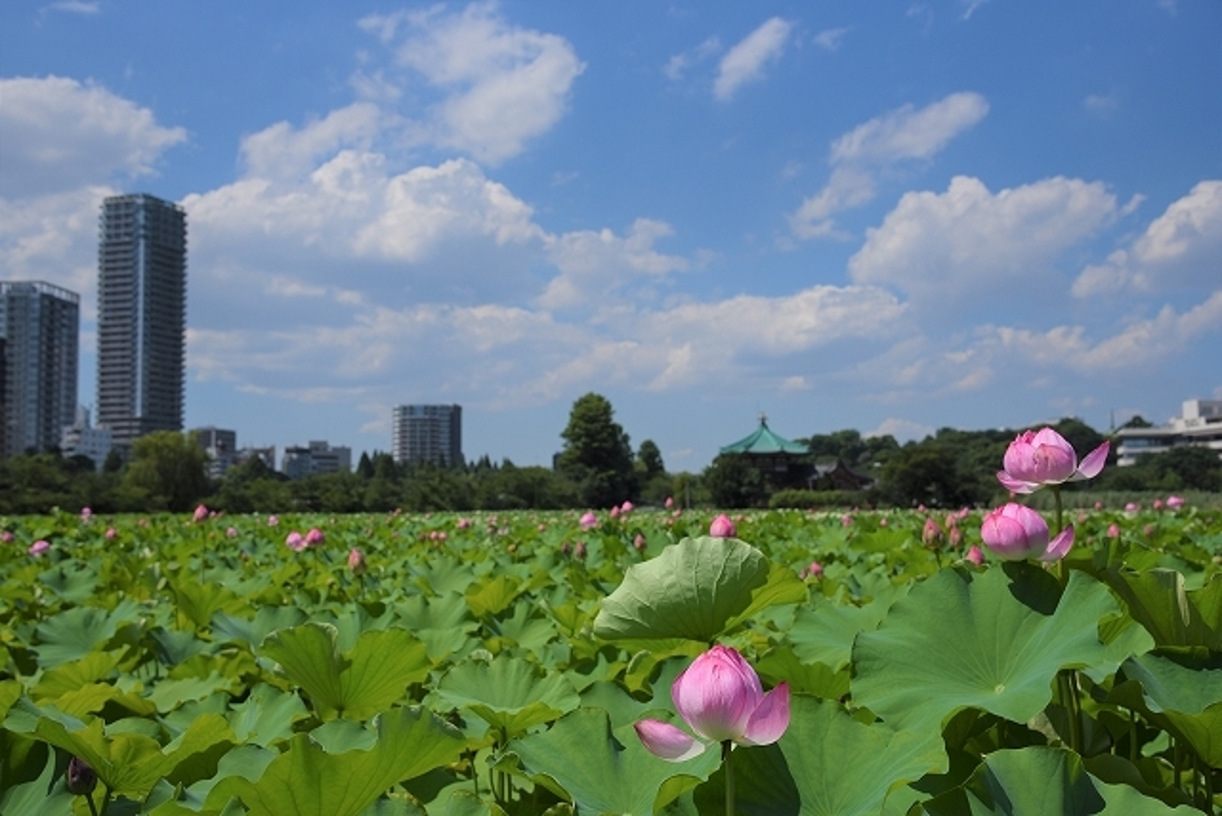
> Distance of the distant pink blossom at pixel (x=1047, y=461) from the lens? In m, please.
approximately 2.017 m
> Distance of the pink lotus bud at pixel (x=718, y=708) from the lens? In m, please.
approximately 1.458 m
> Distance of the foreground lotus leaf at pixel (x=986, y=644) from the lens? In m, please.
approximately 1.854 m
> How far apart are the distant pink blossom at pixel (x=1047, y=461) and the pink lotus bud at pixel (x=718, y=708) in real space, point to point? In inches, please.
approximately 33.1 in
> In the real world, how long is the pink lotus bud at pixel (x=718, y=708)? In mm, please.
approximately 182 mm
